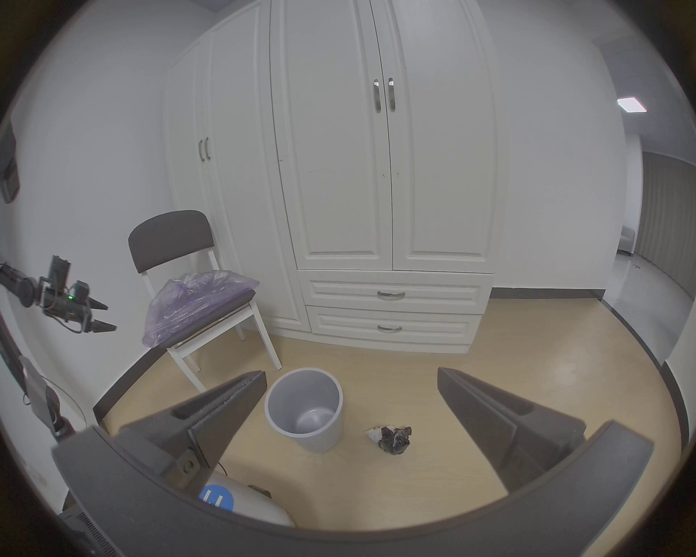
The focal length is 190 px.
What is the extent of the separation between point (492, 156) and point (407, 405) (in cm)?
92.5

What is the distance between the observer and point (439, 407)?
598 mm

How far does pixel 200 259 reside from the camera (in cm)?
93.2

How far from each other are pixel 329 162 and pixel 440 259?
51.4cm

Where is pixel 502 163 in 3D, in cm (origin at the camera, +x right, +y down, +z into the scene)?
(49.2, -36.4, 43.0)

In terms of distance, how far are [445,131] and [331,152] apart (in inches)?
14.62

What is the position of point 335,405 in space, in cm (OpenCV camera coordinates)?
(-4.5, 44.8, 58.6)

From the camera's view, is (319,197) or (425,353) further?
(425,353)

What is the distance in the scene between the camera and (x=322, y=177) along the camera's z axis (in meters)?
0.600

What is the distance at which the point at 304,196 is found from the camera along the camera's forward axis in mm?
645

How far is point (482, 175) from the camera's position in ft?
1.542

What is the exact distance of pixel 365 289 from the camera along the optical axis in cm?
75.5

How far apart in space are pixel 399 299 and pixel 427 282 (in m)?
0.131

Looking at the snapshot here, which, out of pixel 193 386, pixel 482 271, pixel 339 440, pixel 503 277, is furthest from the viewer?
pixel 503 277

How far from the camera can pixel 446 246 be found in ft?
1.987

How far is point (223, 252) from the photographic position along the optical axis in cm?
86.5

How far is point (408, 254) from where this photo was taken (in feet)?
2.147

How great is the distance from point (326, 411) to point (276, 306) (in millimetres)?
562

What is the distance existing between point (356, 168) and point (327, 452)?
0.957 m

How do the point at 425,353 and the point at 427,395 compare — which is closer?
the point at 427,395

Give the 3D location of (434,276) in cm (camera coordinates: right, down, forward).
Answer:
(31.9, -0.9, 65.7)

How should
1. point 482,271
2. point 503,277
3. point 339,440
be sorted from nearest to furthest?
point 339,440 < point 482,271 < point 503,277
